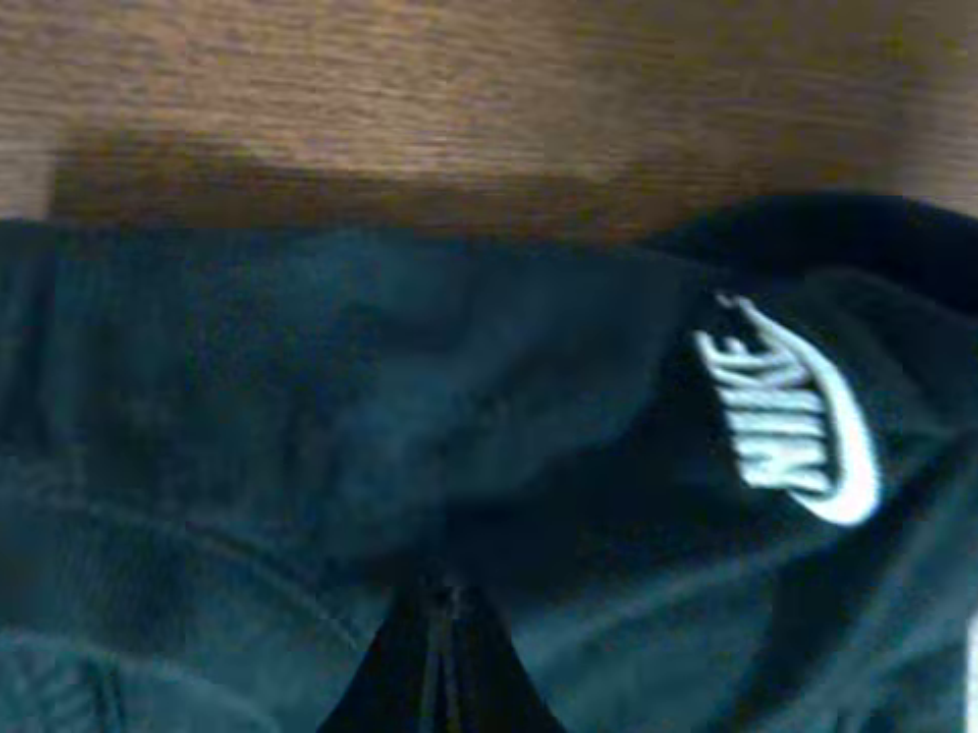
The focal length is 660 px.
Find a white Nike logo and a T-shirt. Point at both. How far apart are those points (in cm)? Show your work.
White Nike logo: at (787, 398), depth ≈ 11.4 cm
T-shirt: at (335, 479), depth ≈ 11.3 cm
Gap across the image ≈ 7.9 cm
Depth gap = 11.4 - 11.3 = 0.1 cm
Straight-line distance = √(gap across the image² + depth gap²) = √(7.9² + 0.1²) = 7.9 cm
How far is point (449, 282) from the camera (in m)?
0.11
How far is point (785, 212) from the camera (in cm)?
13.0
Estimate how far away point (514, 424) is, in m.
0.12
